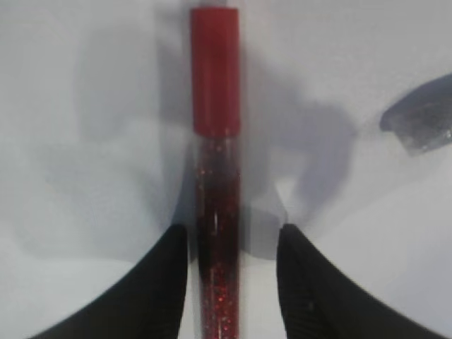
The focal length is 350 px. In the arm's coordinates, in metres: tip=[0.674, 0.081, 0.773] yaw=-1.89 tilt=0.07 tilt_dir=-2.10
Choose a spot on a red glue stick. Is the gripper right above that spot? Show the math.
Red glue stick: pixel (215, 176)
Where the gripper would land: (232, 249)
Offset right in the image ~ -0.006 m
Offset up in the image ~ 0.030 m
Image right, in the arm's axes = (cos(yaw), sin(yaw)) = (cos(-1.89), sin(-1.89)) = (-0.314, -0.949)
Image up, in the arm's axes = (-sin(yaw), cos(yaw)) = (0.949, -0.314)
Move = offset right * image right + offset up * image up = -0.006 * (-0.314, -0.949) + 0.030 * (0.949, -0.314) = (0.030, -0.004) m
New position = tip + move = (0.674, 0.081) + (0.030, -0.004) = (0.704, 0.077) m
Distance to move = sqrt(0.030**2 + (-0.004)**2) = 0.030 m
Lined up (within 0.02 m)? 0.030 >= 0.02, so no
